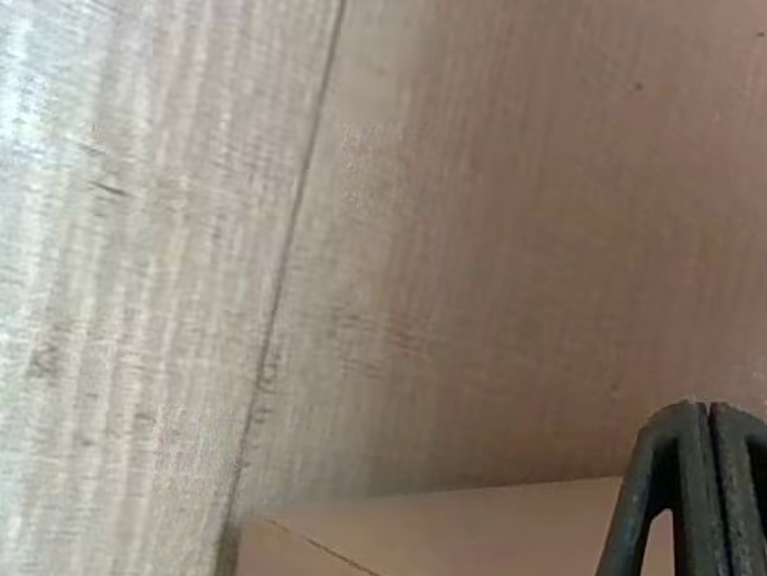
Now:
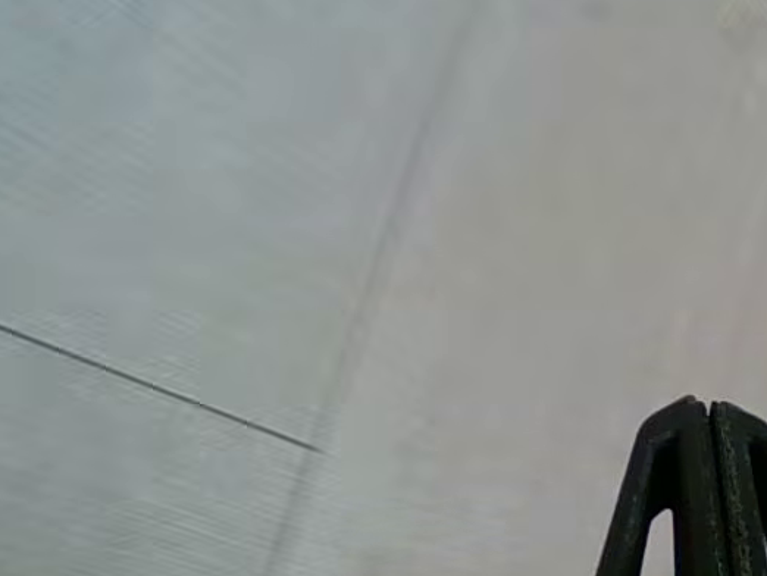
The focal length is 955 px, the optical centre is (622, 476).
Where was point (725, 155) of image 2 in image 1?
out of view
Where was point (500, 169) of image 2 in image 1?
out of view
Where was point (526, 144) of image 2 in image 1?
out of view
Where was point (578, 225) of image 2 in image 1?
out of view
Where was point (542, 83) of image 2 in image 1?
out of view
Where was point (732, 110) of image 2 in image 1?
out of view
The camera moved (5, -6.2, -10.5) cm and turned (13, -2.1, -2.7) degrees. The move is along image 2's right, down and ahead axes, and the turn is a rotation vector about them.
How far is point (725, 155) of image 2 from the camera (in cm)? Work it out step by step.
In image 1: out of view, so can't triangulate
Estimated depth ≈ 39.4 cm
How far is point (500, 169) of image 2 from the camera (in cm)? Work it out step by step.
In image 1: out of view, so can't triangulate
Estimated depth ≈ 32.1 cm
